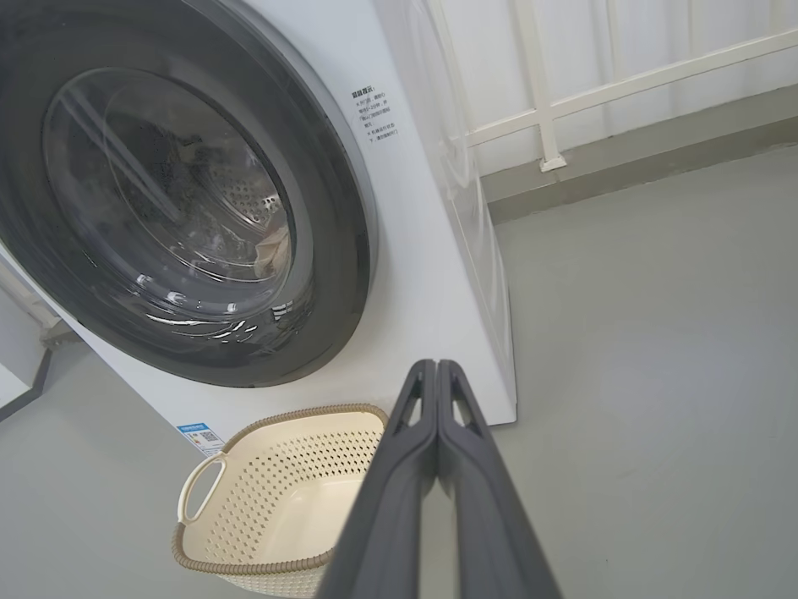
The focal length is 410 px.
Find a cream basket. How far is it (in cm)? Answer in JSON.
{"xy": [257, 538], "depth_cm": 59.2}
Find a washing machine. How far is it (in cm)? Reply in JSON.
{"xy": [238, 288], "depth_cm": 56.8}
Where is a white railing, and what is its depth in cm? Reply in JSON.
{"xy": [783, 41], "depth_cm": 97.1}
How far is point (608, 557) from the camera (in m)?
0.42
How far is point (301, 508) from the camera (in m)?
0.63
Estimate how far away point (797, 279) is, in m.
0.64
